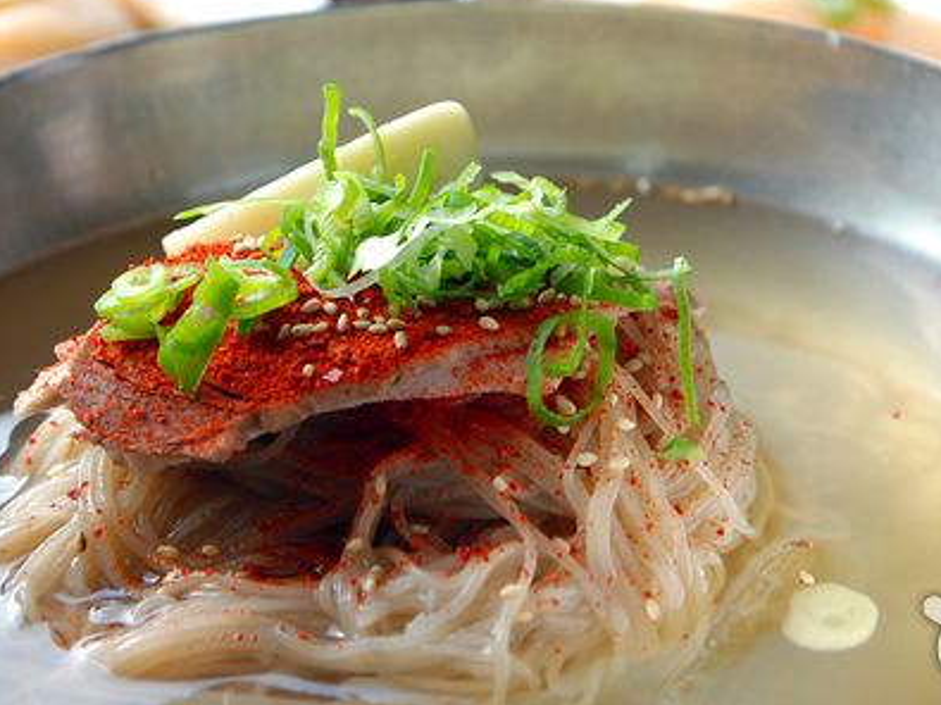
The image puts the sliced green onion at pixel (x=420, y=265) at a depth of 37.6 cm.
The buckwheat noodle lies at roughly 37.3 cm from the camera.
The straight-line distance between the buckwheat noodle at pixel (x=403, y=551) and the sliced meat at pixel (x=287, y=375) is 3.2 cm.
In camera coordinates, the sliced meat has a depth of 36.5 cm.
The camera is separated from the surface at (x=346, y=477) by 38.0 cm.
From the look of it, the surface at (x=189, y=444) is 36.4 cm from the camera.
